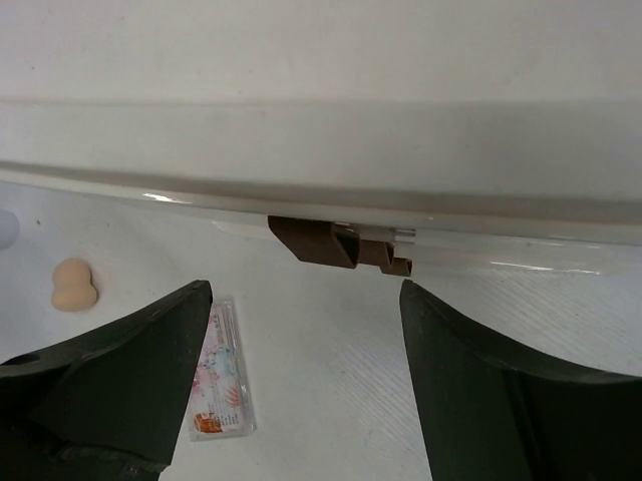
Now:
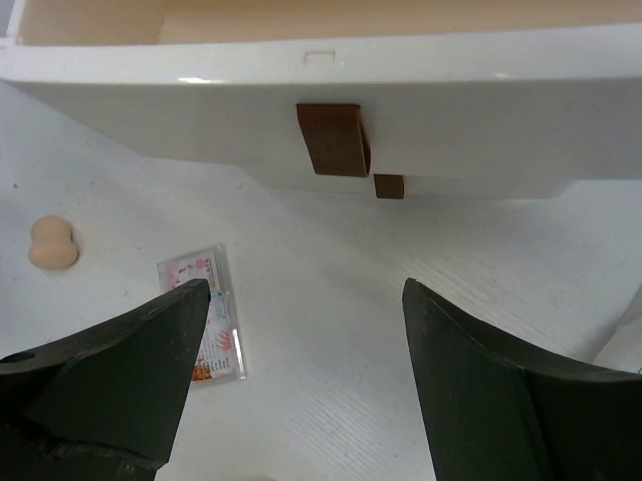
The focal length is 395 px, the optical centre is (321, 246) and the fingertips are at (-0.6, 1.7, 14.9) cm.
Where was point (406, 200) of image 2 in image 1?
[415, 272]
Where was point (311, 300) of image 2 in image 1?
[317, 361]
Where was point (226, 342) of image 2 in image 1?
[235, 399]
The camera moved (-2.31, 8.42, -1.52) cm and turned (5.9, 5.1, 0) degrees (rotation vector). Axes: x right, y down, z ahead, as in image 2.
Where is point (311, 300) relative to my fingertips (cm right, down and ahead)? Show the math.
Same point in image 1: (317, 361)
Lens distortion: small
With the camera's turn undone = (317, 361) rotated by (-5.9, -5.1, 0) degrees = (281, 407)
Disparity in y = 407 - 300 = 107 px
Pixels from centre = 407 - 246 = 161 px
Depth = (focal length * move down - pixels from centre * move ahead) / disparity = (395 * 8.42 - 161 * (-1.52)) / 107 = (3325.9 - (-244.72)) / 107 = 3570.62 / 107 = 33.4 cm
Right of the camera = (x - centre x) * depth / focal length = (311 - 321) * 33.4 / 395 = -0.8 cm
Down from the camera = (y - centre y) * depth / focal length = (300 - 246) * 33.4 / 395 = 4.6 cm
From the fingertips = (right, down, depth) - fingertips = (-0.8, 4.6, 33.4) - (-0.6, 1.7, 14.9) = (-0.2, 2.9, 18.5) cm
Would closing now pinch that exact spot? no
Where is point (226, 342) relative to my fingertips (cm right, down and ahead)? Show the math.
Same point in image 1: (235, 399)
Lens distortion: small
With the camera's turn undone = (235, 399) rotated by (-5.9, -5.1, 0) degrees = (192, 452)
Disparity in y = 452 - 342 = 110 px
Pixels from centre = 452 - 246 = 206 px
Depth = (focal length * move down - pixels from centre * move ahead) / disparity = (395 * 8.42 - 206 * (-1.52)) / 110 = (3325.9 - (-313.12)) / 110 = 3639.02 / 110 = 33.1 cm
Right of the camera = (x - centre x) * depth / focal length = (226 - 321) * 33.1 / 395 = -8.0 cm
Down from the camera = (y - centre y) * depth / focal length = (342 - 246) * 33.1 / 395 = 8.0 cm
From the fingertips = (right, down, depth) - fingertips = (-8.0, 8.0, 33.1) - (-0.6, 1.7, 14.9) = (-7.4, 6.3, 18.2) cm
Would closing now pinch that exact spot? no
